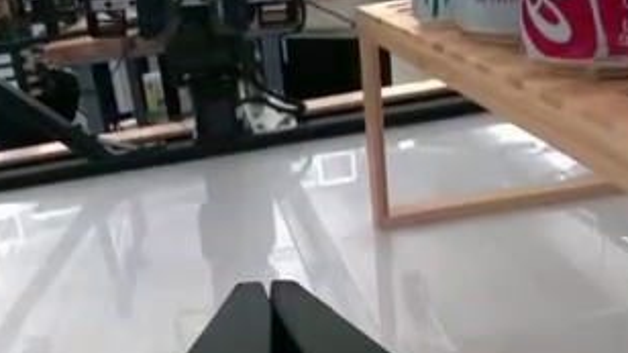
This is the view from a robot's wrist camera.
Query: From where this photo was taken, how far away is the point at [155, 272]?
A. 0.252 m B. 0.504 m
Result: B
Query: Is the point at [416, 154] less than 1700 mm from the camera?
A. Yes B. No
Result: A
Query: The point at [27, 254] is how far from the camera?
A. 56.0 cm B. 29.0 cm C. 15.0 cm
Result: A
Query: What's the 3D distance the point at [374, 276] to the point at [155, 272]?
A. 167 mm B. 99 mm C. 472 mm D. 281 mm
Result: A
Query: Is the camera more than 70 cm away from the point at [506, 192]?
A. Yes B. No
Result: B
